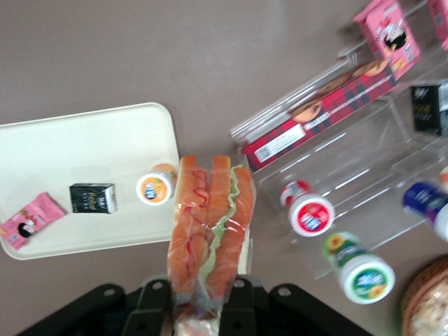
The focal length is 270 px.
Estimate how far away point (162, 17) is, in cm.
44.4
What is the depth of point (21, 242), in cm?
50.5
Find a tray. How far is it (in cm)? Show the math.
Position in the image: (105, 146)
Edge pixels: (78, 114), (96, 249)
Size in pixels = sqrt((96 - 78)^2 + (249 - 114)^2) = 136 px
True size ≈ 26.9 cm
Depth = focal length * true size / size in pixels = 270 * 26.9 / 136 = 53.4 cm
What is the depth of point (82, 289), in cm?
56.8
